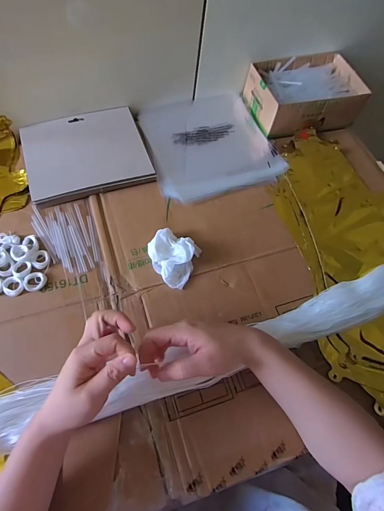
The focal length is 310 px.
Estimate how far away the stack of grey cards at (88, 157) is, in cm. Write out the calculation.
Edge pixels: (26, 172), (145, 143)
Actual size ~ 20.4 cm
Apparent size = sqrt((145 - 26)**2 + (172 - 143)**2) = 122 px
Distance = focal length * actual size / apparent size = 310 * 20.4 / 122 = 51.8 cm
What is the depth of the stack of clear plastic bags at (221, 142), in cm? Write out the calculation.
Edge pixels: (161, 193), (284, 158)
Actual size ~ 22.6 cm
Apparent size = sqrt((284 - 161)**2 + (193 - 158)**2) = 128 px
Distance = focal length * actual size / apparent size = 310 * 22.6 / 128 = 54.7 cm
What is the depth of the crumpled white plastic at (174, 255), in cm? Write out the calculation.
Edge pixels: (191, 238), (168, 286)
Actual size ~ 7.4 cm
Apparent size = sqrt((191 - 168)**2 + (286 - 238)**2) = 53 px
Distance = focal length * actual size / apparent size = 310 * 7.4 / 53 = 43.3 cm
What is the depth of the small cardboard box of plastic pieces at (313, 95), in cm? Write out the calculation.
Edge pixels: (246, 106), (369, 88)
Actual size ~ 23.1 cm
Apparent size = sqrt((369 - 246)**2 + (106 - 88)**2) = 124 px
Distance = focal length * actual size / apparent size = 310 * 23.1 / 124 = 57.8 cm
